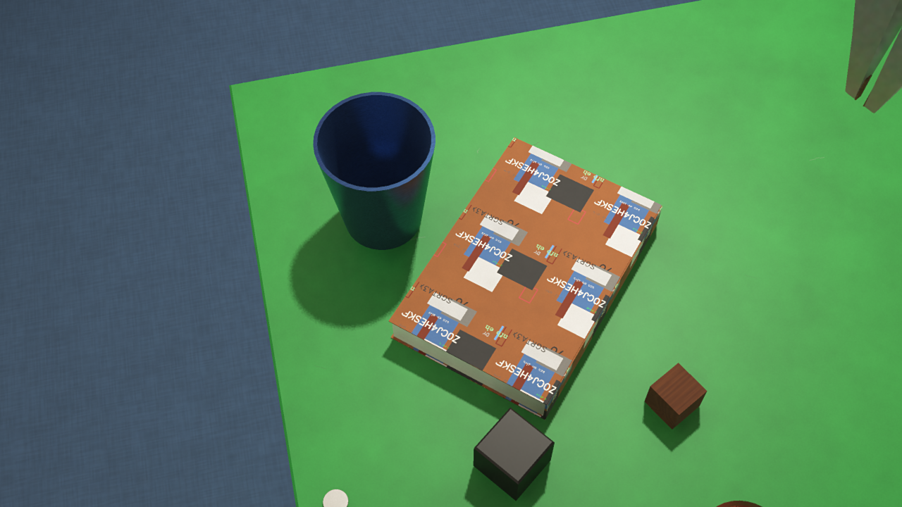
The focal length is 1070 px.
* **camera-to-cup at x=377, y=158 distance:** 86.8cm.
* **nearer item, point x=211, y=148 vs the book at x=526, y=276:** The book at x=526, y=276.
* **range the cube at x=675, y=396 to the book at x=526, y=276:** 14.3cm.
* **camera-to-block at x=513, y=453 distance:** 73.9cm.
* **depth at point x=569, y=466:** 77.5cm.
